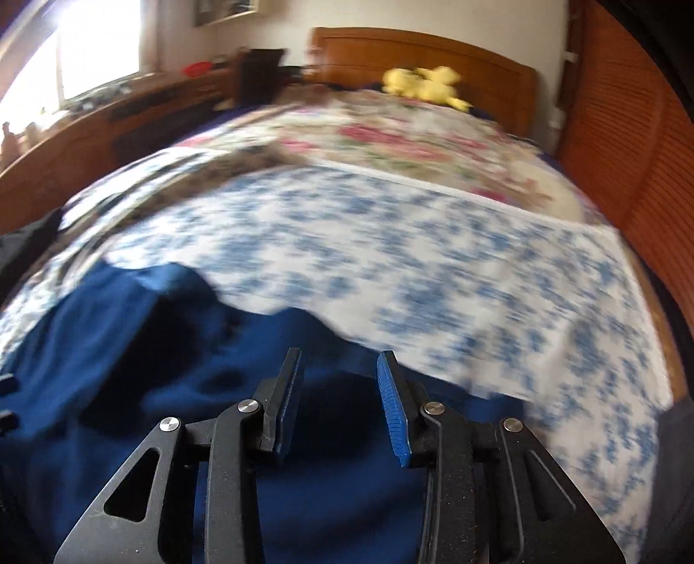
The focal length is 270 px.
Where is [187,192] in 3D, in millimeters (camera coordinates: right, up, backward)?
(-284, 177, -419)

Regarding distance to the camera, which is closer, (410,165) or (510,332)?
(510,332)

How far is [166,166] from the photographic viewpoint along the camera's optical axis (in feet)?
1.646

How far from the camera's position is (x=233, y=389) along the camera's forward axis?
0.175 meters

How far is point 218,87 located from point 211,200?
4.920ft

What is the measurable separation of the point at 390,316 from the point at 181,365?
0.195 metres

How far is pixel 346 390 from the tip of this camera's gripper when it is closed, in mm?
52

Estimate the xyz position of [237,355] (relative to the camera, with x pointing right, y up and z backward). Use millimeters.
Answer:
(-81, -54, -198)

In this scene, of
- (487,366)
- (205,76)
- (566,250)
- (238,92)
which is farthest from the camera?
(205,76)

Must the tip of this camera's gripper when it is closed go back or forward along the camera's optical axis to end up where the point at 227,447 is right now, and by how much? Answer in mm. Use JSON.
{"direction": "back", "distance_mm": 73}

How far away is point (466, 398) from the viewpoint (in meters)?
0.183

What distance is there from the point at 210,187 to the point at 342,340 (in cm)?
40.5

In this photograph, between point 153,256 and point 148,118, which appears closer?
point 153,256

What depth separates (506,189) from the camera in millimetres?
504

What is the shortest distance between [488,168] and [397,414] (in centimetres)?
75.2

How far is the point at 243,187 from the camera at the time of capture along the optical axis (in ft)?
1.422

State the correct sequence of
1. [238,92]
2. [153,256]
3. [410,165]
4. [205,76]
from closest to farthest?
[153,256] → [410,165] → [238,92] → [205,76]

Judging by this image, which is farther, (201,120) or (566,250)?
(201,120)

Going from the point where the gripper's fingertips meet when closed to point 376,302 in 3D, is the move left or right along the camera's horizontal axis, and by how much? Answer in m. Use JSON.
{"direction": "right", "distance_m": 0.036}

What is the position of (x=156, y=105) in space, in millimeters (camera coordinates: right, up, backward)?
(-940, 938, -883)

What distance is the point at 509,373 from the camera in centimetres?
20.7

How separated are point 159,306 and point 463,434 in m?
0.253

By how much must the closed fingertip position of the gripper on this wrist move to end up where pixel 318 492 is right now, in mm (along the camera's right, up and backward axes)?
(-14, -93, -3)

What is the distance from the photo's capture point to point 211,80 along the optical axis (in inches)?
44.56

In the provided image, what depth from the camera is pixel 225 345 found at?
204 millimetres

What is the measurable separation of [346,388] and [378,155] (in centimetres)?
57.0

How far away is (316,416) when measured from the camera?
0.520 feet
